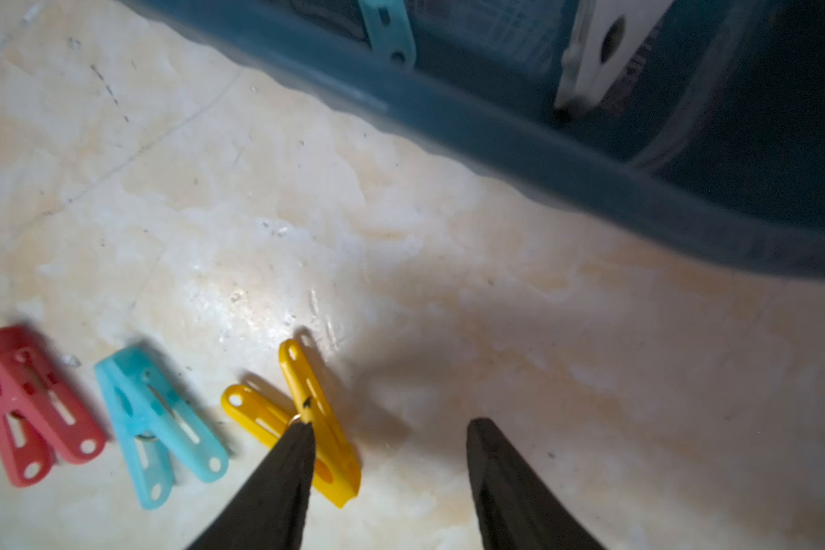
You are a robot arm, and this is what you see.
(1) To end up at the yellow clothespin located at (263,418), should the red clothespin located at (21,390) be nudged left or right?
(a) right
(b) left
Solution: (a) right
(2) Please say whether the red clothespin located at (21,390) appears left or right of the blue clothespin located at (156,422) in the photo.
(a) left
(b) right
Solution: (a) left
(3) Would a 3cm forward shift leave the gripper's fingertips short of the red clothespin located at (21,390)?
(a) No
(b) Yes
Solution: (a) No
